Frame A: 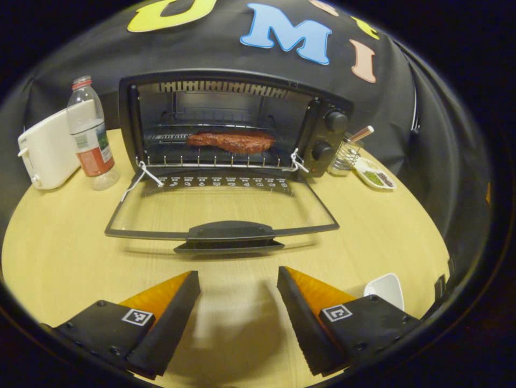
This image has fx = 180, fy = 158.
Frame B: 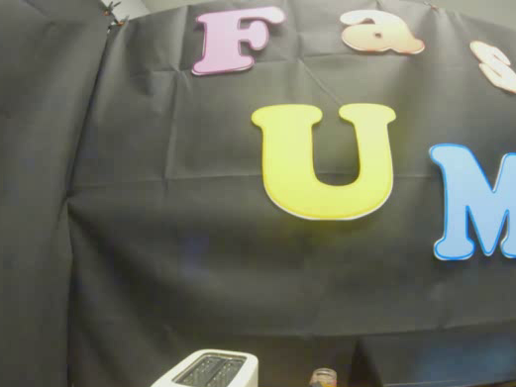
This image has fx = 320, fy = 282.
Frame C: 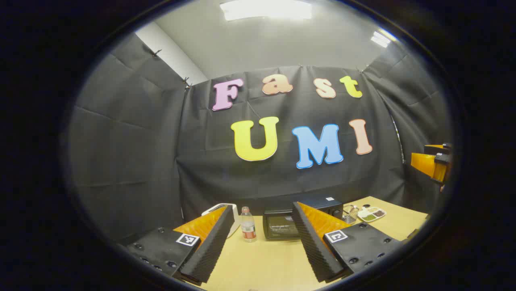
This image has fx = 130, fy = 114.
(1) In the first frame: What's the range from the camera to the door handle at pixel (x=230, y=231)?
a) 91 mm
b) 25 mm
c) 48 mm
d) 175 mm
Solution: d) 175 mm
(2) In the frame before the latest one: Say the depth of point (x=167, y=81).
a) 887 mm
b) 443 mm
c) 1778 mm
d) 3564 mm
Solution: a) 887 mm
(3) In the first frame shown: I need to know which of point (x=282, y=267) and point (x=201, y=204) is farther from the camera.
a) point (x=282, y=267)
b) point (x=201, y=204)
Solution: b) point (x=201, y=204)
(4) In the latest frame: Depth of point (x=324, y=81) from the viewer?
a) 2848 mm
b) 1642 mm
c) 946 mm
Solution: c) 946 mm
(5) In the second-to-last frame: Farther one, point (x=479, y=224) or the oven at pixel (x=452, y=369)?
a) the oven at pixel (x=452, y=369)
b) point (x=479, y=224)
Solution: b) point (x=479, y=224)
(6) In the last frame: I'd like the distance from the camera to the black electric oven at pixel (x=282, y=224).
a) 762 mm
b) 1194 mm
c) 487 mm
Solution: c) 487 mm
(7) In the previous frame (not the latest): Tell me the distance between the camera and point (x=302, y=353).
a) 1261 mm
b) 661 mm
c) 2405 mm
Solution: b) 661 mm
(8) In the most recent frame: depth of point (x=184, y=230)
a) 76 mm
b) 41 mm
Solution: a) 76 mm
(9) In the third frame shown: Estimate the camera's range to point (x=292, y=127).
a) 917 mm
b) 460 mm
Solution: a) 917 mm
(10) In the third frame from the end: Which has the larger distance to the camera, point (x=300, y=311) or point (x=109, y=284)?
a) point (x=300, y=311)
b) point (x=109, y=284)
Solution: b) point (x=109, y=284)
